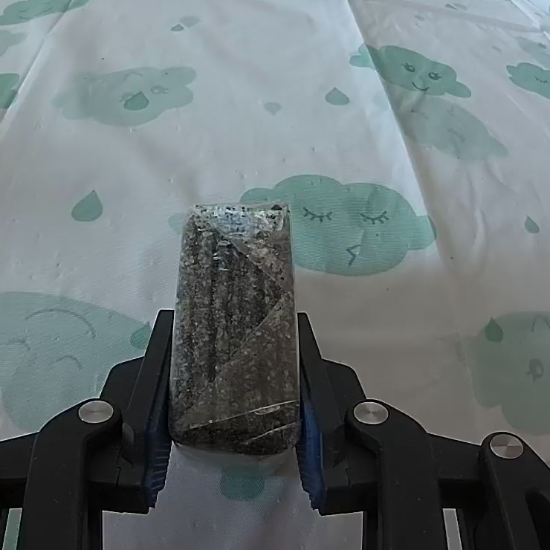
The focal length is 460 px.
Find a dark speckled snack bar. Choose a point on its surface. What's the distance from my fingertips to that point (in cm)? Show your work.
Where the fingertips would meet: at (233, 333), depth ≈ 12.9 cm
Dark speckled snack bar: at (233, 359), depth ≈ 8.8 cm
Ahead = object depth − fingertip depth = 8.8 − 12.9 = -4.1 cm
Right of the fingertips ≈ 0.0 cm
Down from the fingertips ≈ -0.6 cm
Total distance = √(ahead² + right² + down²) = √((-4.1)² + 0.0² + (-0.6)²) = 4.1 cm
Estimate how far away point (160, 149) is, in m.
0.18
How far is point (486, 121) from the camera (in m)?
0.20
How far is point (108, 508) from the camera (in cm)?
6.3
